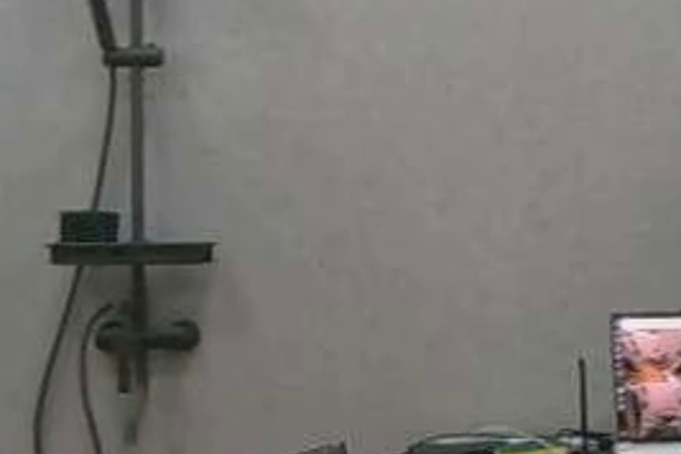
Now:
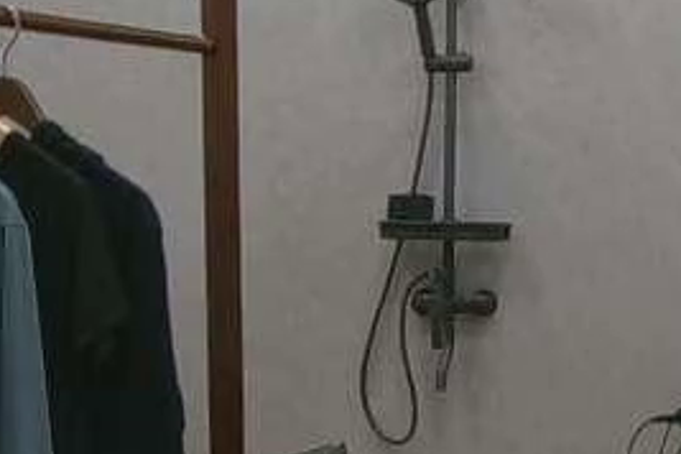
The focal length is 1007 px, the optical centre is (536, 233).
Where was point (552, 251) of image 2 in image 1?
[262, 273]
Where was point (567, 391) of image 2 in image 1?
[284, 432]
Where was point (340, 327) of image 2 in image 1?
[5, 372]
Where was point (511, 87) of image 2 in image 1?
[210, 86]
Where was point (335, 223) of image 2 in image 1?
out of view
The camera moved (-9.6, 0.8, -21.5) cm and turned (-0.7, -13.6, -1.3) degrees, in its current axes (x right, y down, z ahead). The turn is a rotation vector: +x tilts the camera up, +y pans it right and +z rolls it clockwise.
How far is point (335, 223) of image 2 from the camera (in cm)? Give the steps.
In image 1: out of view, so can't triangulate
Depth: about 233.8 cm
